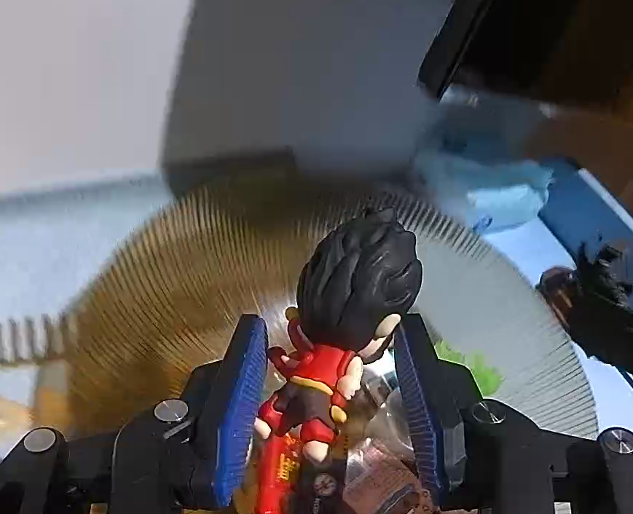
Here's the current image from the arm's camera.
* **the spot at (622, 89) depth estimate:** 285 mm.
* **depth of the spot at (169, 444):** 71 mm.
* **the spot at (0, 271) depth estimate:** 227 mm.
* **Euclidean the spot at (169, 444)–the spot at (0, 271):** 231 mm.
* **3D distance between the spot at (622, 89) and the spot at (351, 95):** 228 mm.
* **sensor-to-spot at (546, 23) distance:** 189 mm.
